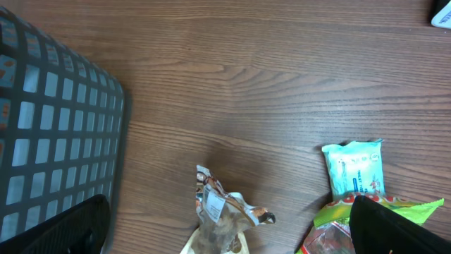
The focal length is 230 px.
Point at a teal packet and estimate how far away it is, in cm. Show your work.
Location: (353, 159)
Edge pixels: (351, 142), (357, 191)
Size in pixels = sqrt((357 - 351)^2 + (191 - 142)^2) = 49 px
Physical size ≈ 7.1 cm
Distance from the camera = focal length * physical size / size in pixels = 230 * 7.1 / 49 = 33.3 cm
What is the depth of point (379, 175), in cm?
32.2
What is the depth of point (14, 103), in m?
0.202
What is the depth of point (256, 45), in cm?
39.4
